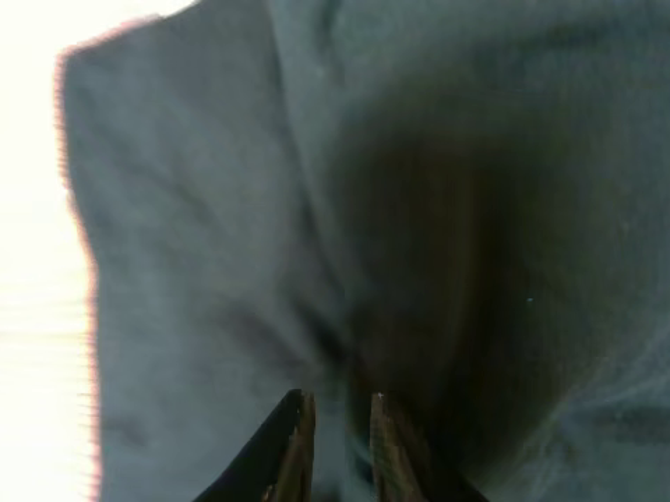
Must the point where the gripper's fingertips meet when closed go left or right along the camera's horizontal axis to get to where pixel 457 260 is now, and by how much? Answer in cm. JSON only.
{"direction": "right", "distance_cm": 3.3}

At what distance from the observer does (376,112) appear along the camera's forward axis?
0.127m

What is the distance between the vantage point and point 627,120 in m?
0.111

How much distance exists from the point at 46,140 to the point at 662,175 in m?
0.249

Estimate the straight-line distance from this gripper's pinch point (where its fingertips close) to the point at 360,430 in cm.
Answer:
4.3

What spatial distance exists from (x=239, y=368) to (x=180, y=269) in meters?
0.037

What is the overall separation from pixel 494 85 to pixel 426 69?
0.062ft

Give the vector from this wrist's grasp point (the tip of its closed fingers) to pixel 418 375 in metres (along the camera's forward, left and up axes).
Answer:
(0.034, -0.023, -0.001)

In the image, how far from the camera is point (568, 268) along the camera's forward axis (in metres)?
0.116

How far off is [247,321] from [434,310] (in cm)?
5.7

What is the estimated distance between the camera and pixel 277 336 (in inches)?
5.51

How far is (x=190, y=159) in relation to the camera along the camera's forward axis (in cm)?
14.3

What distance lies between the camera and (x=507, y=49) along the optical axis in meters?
0.118

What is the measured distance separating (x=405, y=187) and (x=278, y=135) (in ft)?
0.135

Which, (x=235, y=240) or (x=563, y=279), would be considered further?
(x=235, y=240)

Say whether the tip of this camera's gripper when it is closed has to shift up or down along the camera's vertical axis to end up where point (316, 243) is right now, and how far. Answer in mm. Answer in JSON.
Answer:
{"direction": "up", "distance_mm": 37}

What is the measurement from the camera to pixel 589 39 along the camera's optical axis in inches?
4.42

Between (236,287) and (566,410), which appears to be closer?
(566,410)

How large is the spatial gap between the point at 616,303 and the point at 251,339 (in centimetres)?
10.2

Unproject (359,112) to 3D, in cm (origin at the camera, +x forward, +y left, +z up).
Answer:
(12.8, -0.7, 3.9)

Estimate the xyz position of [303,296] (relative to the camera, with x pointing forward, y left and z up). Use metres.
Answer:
(0.137, 0.009, -0.014)

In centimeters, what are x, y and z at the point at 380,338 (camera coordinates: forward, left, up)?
(13.1, -1.3, -2.5)

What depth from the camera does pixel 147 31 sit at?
0.472 ft

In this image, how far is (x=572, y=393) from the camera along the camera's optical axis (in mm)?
117

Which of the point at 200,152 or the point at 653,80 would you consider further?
the point at 200,152
